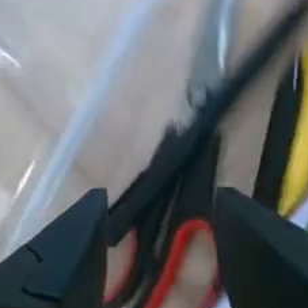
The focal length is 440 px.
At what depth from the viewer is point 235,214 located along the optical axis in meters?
0.092

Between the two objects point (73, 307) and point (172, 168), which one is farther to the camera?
point (172, 168)

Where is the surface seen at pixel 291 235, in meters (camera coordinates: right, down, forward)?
(0.024, 0.014, 0.081)

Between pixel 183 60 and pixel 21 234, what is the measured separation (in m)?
0.125

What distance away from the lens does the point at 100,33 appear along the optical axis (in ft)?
0.778

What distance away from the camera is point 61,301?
5.8cm

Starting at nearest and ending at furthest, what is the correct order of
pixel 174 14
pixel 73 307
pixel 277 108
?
1. pixel 73 307
2. pixel 277 108
3. pixel 174 14

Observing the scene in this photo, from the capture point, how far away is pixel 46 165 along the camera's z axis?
0.236 metres

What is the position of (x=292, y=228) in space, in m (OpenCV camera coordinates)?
(0.025, 0.014, 0.084)

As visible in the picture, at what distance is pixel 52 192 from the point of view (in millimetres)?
231

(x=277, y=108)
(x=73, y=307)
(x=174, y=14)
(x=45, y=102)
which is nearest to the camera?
(x=73, y=307)

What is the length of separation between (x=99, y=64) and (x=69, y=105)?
0.027 metres

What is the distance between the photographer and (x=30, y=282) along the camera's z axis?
2.40 inches

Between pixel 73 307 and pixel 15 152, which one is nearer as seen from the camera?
pixel 73 307

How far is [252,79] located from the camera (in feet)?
0.628

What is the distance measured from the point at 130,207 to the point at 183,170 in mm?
29

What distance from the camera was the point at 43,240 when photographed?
75 millimetres

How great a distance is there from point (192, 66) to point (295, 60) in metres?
0.048

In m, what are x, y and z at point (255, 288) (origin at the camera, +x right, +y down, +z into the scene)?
(0.019, 0.025, 0.083)

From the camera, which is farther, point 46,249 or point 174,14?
point 174,14

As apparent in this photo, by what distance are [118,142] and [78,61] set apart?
55 millimetres

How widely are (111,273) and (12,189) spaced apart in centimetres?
7.8

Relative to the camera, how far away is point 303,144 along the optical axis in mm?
176
